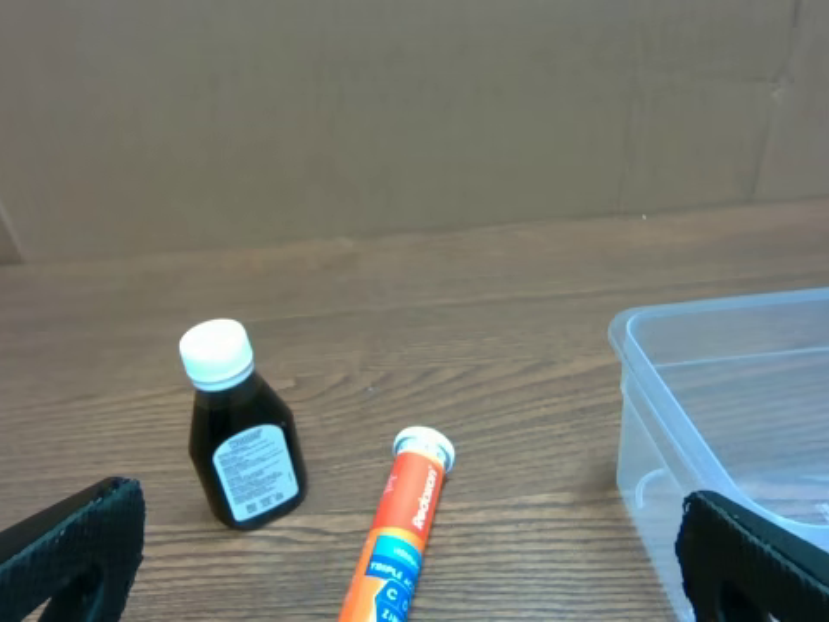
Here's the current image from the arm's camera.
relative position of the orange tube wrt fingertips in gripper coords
0.007 m left, 0.130 m down, 0.098 m forward
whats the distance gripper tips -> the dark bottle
0.190 m
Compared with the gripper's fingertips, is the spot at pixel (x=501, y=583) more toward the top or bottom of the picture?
bottom
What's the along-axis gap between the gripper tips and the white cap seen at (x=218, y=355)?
0.147 m
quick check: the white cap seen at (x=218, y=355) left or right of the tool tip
left
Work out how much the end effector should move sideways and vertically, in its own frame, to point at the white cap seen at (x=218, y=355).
0.085 m left, 0.055 m down
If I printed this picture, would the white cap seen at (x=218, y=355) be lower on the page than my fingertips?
no
